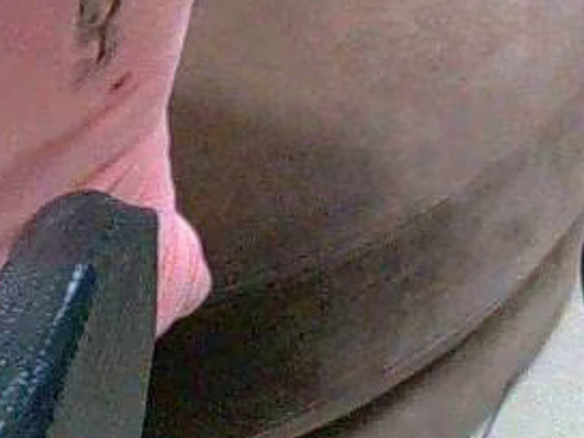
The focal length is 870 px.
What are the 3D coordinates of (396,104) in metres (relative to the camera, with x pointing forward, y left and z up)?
(0.461, -0.055, 0.061)

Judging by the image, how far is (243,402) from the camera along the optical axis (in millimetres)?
485

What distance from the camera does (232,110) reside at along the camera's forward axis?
17.71 inches

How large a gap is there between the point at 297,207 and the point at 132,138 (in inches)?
7.69

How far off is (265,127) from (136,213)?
354 millimetres

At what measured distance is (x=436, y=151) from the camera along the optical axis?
0.462m

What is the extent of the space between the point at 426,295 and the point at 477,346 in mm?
126

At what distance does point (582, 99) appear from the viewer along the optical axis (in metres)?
0.534

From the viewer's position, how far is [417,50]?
479 mm

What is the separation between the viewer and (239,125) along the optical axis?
445 millimetres

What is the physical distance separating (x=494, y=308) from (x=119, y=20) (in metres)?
0.419

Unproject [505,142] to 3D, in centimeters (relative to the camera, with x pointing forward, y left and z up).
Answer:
(48.6, -12.0, 4.3)

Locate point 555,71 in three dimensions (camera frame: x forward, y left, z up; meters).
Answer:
(0.510, -0.156, 0.087)

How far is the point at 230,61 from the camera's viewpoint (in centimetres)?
46.9

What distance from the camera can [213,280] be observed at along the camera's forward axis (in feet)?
1.392

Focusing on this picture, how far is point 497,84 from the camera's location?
0.484 m
